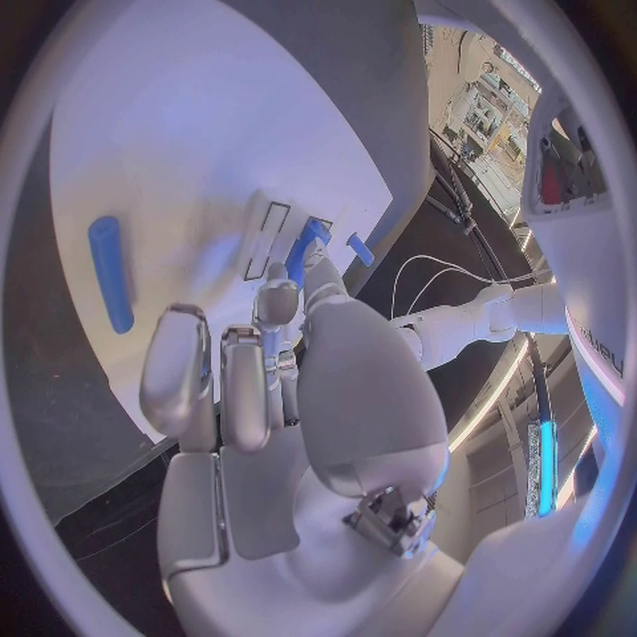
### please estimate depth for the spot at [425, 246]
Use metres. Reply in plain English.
0.609 m from the camera.

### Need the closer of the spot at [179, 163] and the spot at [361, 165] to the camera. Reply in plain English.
That's the spot at [179, 163].

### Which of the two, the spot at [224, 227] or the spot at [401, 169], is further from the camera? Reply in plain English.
The farther one is the spot at [401, 169].

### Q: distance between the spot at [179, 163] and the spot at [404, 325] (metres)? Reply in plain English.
Looks like 0.399 m.

